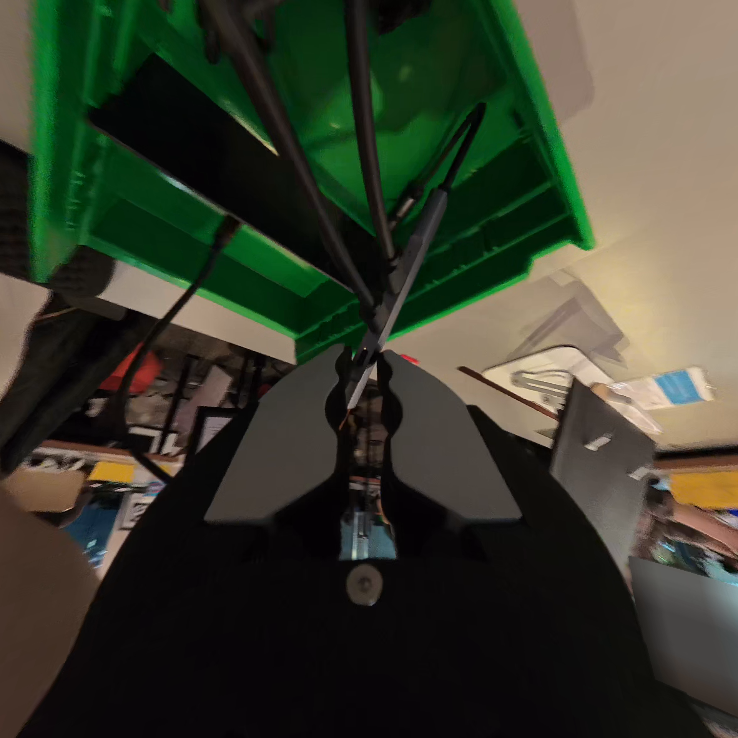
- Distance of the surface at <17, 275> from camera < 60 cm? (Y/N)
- Y
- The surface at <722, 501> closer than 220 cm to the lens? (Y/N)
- Y
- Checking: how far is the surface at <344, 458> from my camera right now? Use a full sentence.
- The surface at <344, 458> is at a depth of 7.7 cm.
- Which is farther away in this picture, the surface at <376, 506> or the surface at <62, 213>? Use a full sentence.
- Of the two, the surface at <376, 506> and the surface at <62, 213>, the farther is the surface at <376, 506>.
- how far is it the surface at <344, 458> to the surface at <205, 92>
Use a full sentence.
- The distance separating the surface at <344, 458> and the surface at <205, 92> is roughly 24.0 cm.
